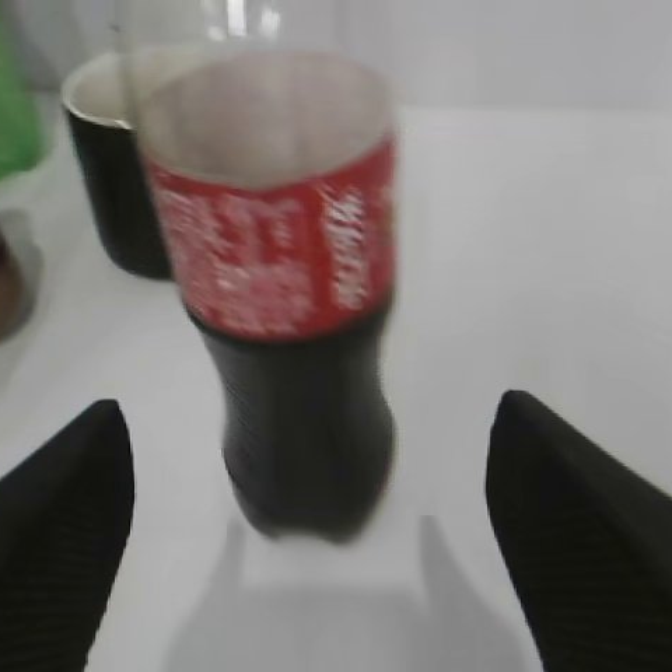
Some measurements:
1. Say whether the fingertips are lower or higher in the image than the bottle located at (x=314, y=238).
lower
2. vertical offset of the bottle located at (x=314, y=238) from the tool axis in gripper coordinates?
up: 1.1 inches
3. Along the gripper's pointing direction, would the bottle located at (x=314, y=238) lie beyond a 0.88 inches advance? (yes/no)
yes
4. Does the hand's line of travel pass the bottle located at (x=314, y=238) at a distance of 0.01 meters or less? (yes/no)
no
